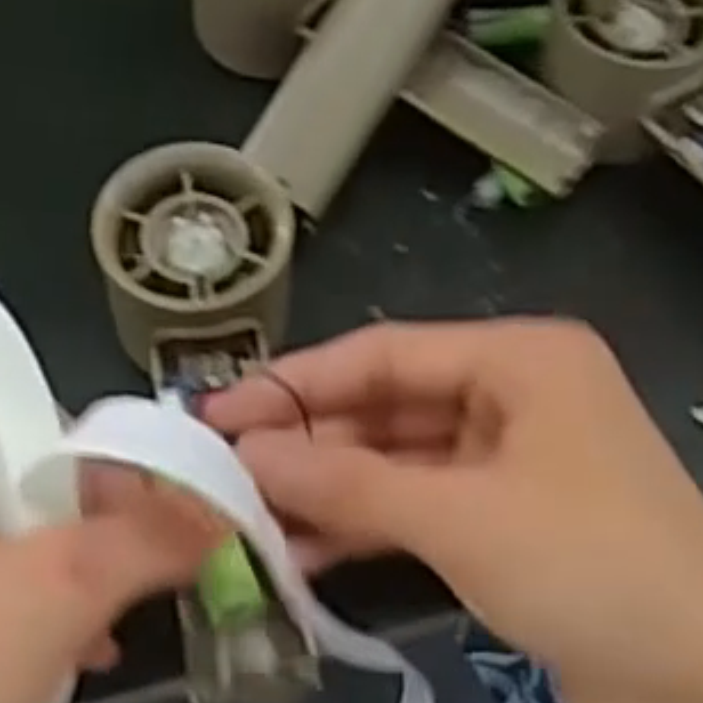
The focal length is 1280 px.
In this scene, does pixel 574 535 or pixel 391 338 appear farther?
pixel 391 338

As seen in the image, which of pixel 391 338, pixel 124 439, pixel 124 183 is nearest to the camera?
pixel 124 439

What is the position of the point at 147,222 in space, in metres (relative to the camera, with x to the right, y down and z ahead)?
(-0.061, -0.038, 0.377)

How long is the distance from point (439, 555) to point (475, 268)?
0.157m

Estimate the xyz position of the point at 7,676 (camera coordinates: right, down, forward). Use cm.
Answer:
(-6.7, 6.3, 24.8)

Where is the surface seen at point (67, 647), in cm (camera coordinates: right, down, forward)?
(-5.7, 5.9, 25.7)

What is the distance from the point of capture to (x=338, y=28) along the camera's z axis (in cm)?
41.6

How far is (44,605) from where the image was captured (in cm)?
25.2

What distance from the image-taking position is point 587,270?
0.436 metres

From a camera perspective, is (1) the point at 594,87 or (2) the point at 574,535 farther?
(1) the point at 594,87

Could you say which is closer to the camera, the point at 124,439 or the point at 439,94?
the point at 124,439

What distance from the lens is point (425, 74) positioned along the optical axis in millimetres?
440

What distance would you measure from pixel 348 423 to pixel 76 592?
3.89 inches

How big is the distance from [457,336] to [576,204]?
136 mm

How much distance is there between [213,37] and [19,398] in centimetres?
21.8

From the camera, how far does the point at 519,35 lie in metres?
0.450

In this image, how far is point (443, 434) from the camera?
342mm

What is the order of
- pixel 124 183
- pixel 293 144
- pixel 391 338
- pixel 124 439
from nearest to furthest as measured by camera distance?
1. pixel 124 439
2. pixel 391 338
3. pixel 124 183
4. pixel 293 144

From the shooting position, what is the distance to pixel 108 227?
1.205 feet

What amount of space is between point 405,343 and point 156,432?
76 millimetres

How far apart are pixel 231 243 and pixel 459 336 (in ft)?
0.294

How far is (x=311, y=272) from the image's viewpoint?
0.429 meters

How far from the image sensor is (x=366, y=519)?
0.303 metres
